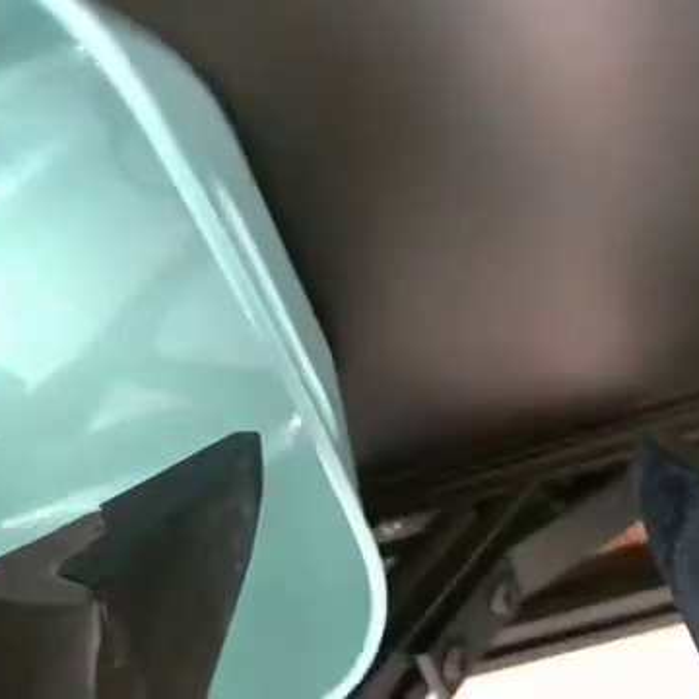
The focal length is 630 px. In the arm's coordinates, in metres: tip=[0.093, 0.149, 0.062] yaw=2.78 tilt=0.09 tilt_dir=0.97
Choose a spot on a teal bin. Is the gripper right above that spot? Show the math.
Teal bin: at (35, 321)
Where the gripper would land: (430, 308)
Offset right in the picture ~ -0.109 m
Offset up in the picture ~ -0.004 m
Picture right, in the arm's axes = (cos(yaw), sin(yaw)) = (cos(2.78), sin(2.78)) = (-0.935, 0.354)
Picture up, in the arm's axes = (-sin(yaw), cos(yaw)) = (-0.354, -0.935)
Move = offset right * picture right + offset up * picture up = -0.109 * (-0.935, 0.354) + (-0.004) * (-0.354, -0.935) = (0.103, -0.035) m
Goal = tip + move = (0.093, 0.149) + (0.103, -0.035) = (0.196, 0.114) m
Length of the move = sqrt(0.103**2 + (-0.035)**2) = 0.109 m
Lined up (within 0.02 m)? 0.109 >= 0.02, so no
